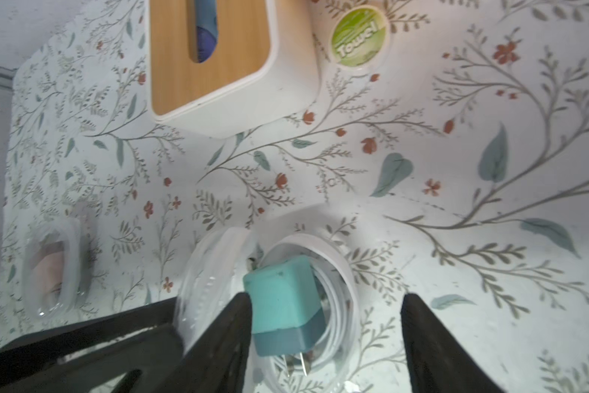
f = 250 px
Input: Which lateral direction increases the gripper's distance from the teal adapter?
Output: Right.
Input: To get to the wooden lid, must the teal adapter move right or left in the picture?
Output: Left.
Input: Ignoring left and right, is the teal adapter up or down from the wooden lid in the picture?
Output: Down.
